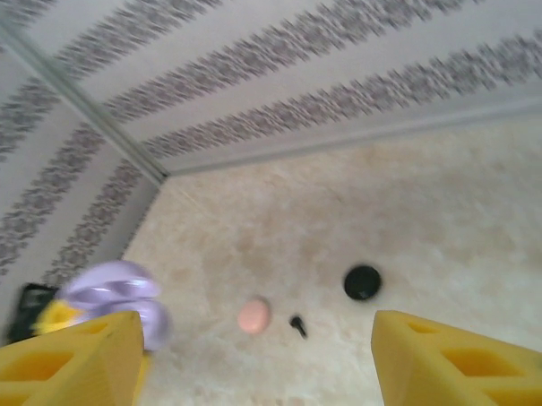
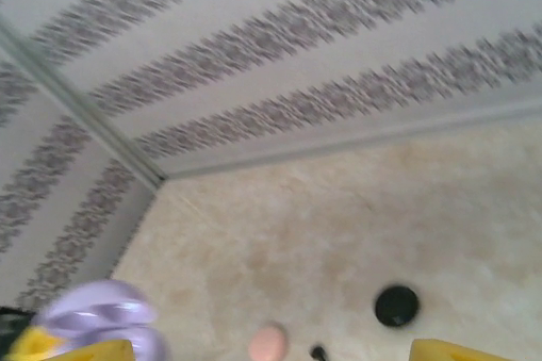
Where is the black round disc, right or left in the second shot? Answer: right
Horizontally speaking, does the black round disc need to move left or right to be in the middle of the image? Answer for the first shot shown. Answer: left
